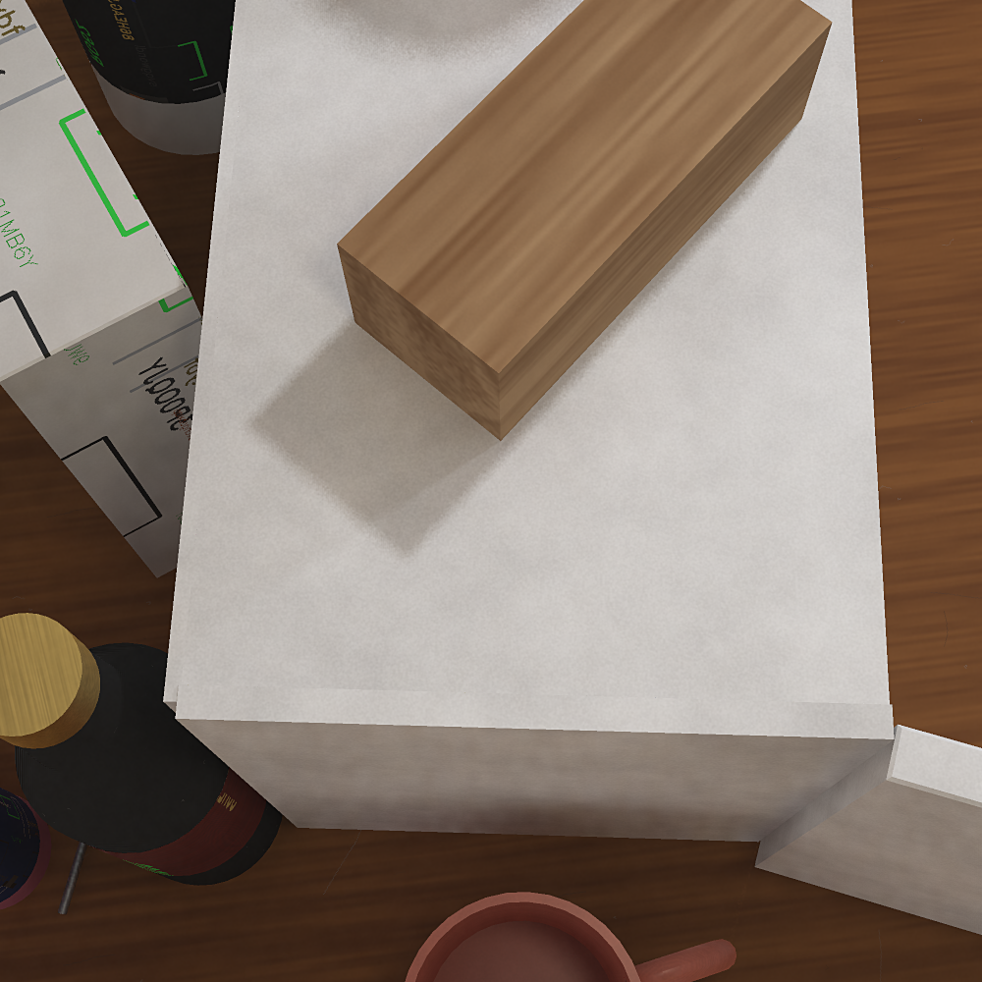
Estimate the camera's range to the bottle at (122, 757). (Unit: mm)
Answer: 414 millimeters
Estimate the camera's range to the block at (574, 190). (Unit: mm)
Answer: 370 millimeters
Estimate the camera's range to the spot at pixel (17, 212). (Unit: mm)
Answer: 442 millimeters
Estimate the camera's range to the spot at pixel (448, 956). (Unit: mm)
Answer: 560 millimeters
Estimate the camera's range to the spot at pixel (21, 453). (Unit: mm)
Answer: 632 millimeters
